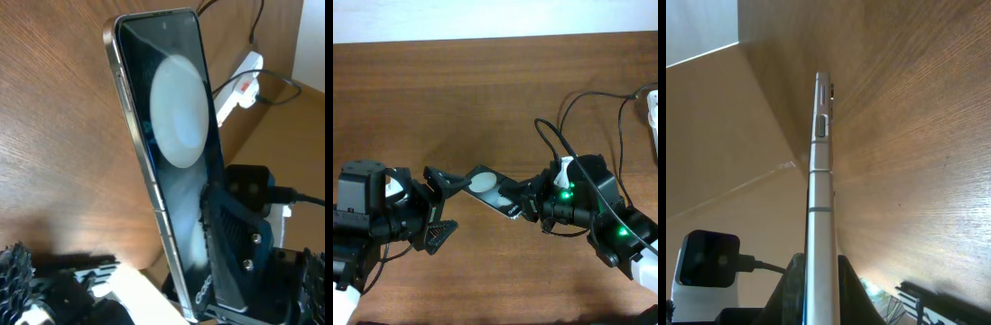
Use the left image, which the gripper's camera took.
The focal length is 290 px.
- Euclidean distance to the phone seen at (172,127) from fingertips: 70 millimeters
